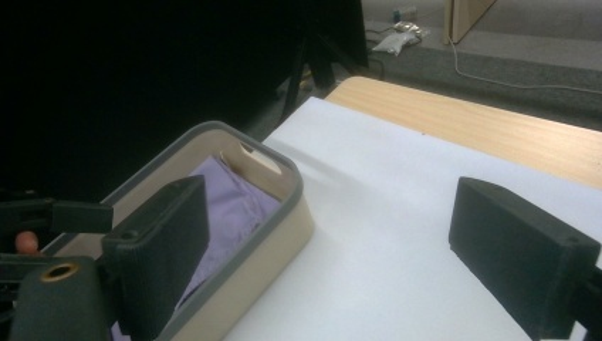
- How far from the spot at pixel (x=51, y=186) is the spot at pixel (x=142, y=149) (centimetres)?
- Approximately 30.4 centimetres
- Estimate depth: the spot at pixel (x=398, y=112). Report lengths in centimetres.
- Approximately 46.2 centimetres
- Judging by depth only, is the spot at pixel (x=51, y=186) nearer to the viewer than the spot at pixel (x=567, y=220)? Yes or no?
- No
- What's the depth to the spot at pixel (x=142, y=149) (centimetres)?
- Approximately 117.8 centimetres
